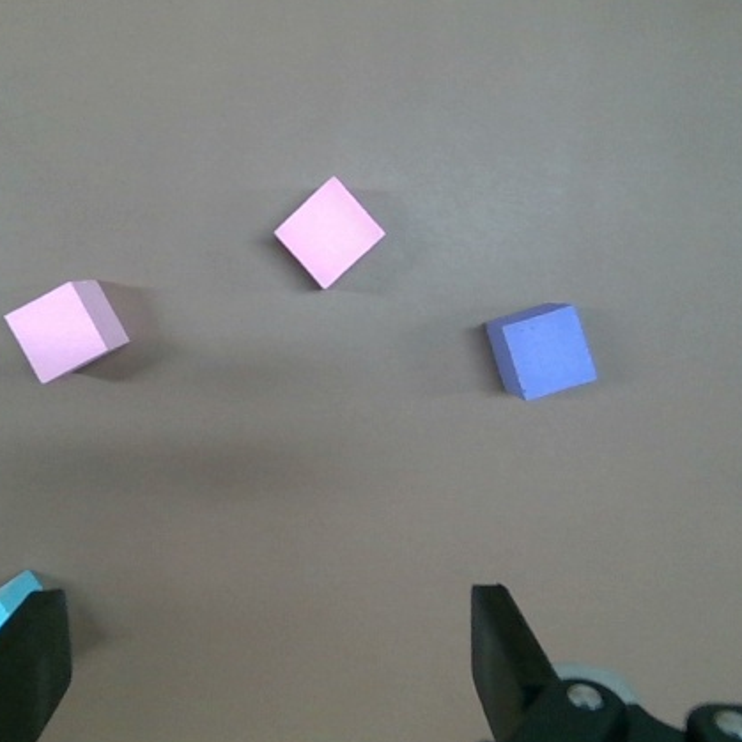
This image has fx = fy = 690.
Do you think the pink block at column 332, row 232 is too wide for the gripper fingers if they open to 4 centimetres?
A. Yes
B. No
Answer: A. Yes
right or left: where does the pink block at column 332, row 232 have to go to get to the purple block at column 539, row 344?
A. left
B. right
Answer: B. right
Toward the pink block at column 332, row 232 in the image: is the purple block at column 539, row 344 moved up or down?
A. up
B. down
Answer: A. up
